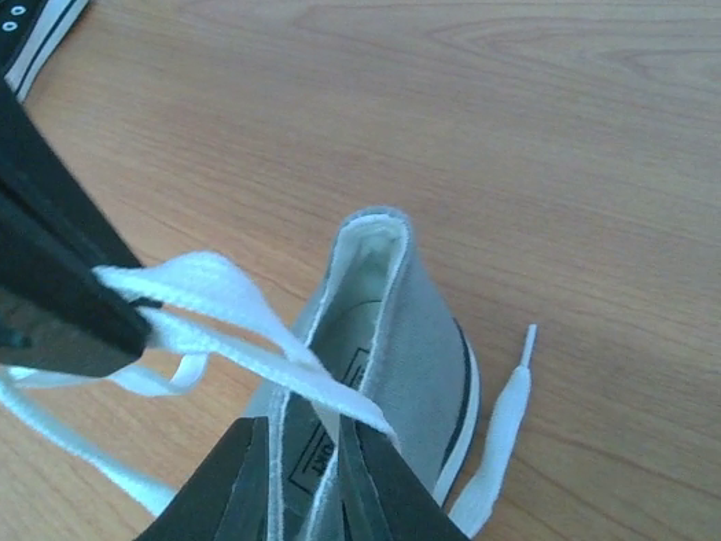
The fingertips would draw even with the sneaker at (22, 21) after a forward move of 0.351 metres.
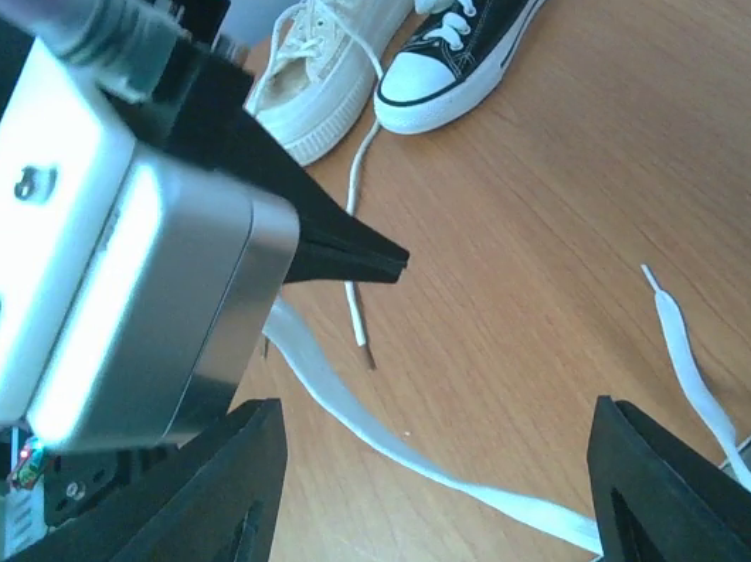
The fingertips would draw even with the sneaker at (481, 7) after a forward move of 0.375 metres.
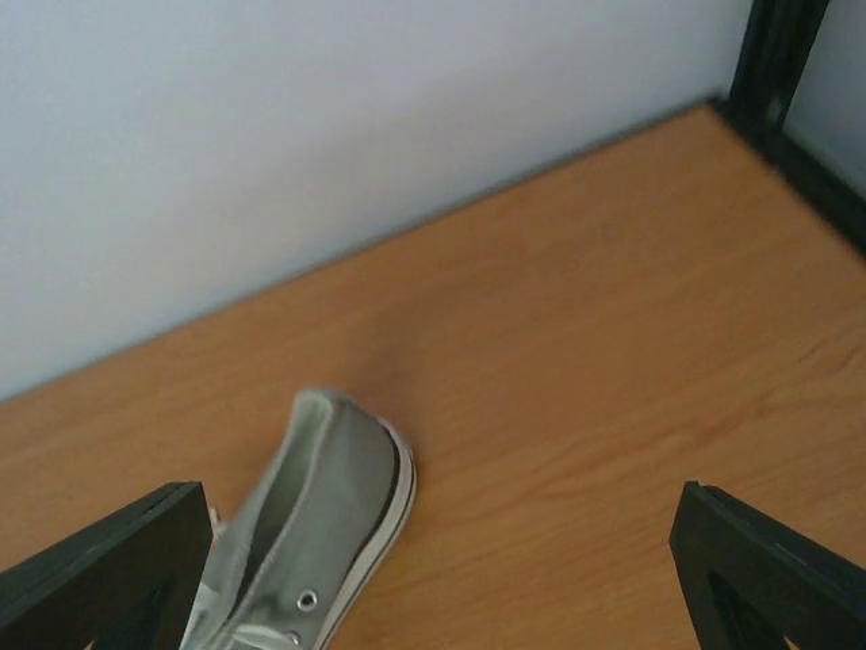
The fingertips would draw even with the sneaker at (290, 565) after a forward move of 0.078 metres.
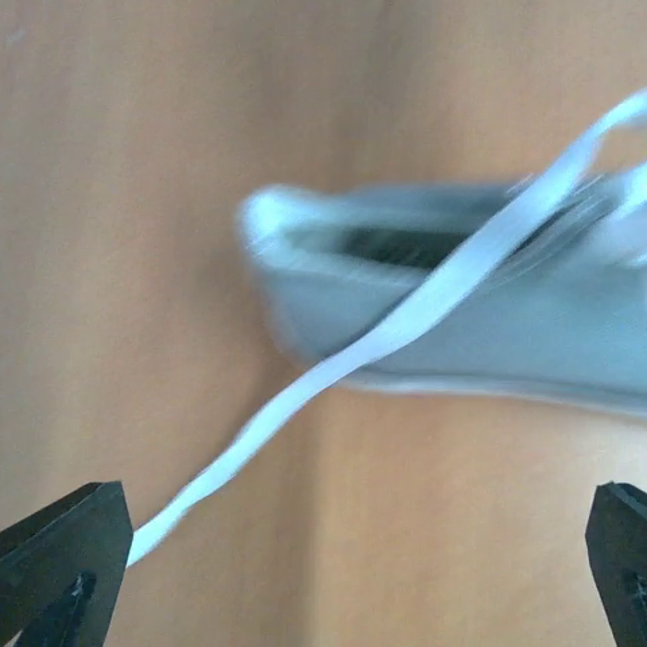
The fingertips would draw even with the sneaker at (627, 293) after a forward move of 0.056 metres.
